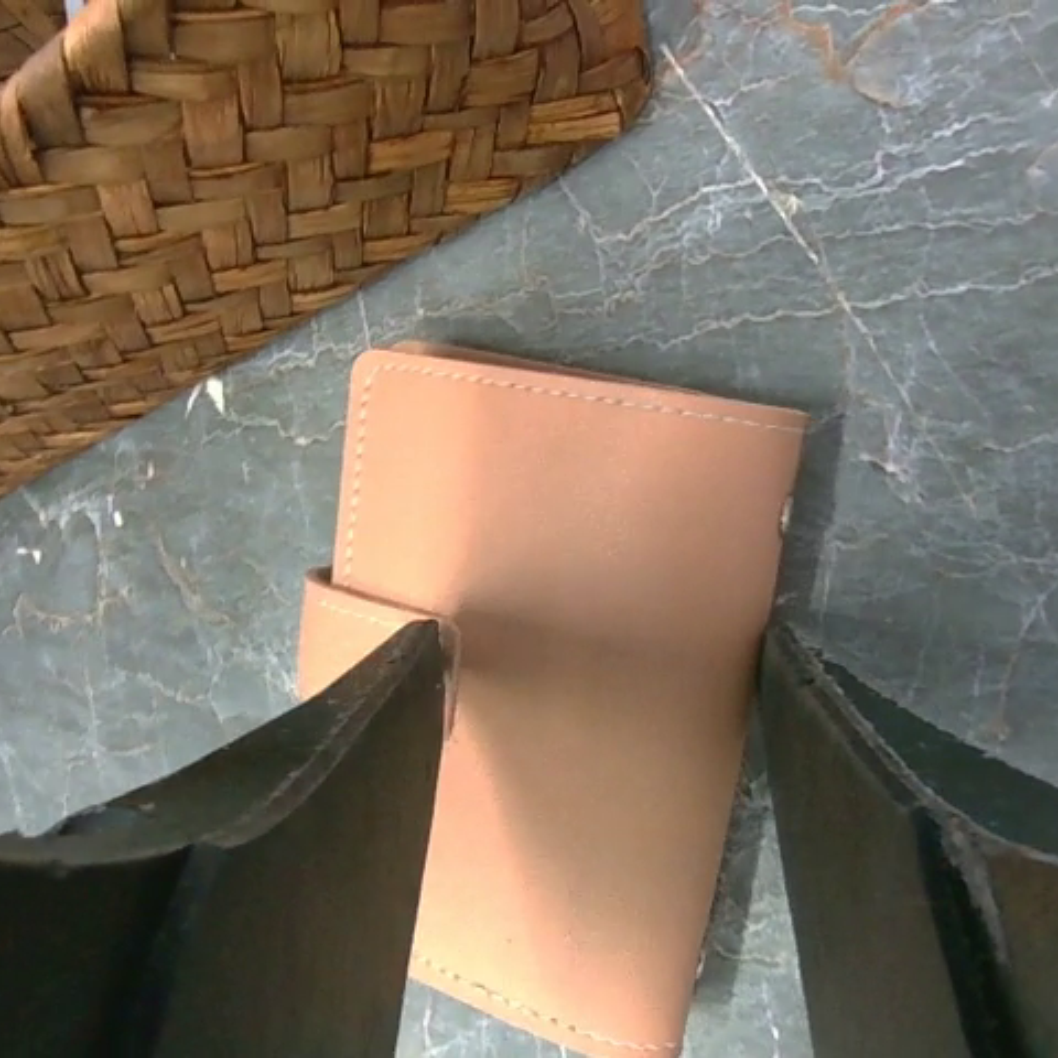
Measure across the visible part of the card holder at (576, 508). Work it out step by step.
Real size: about 10.5 cm
Edge pixels: (462, 999), (581, 371)
Apparent size = sqrt((581 - 462)^2 + (999 - 371)^2) = 639 px
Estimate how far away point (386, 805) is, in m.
0.110
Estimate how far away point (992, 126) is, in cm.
13.7
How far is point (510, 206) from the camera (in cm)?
17.1
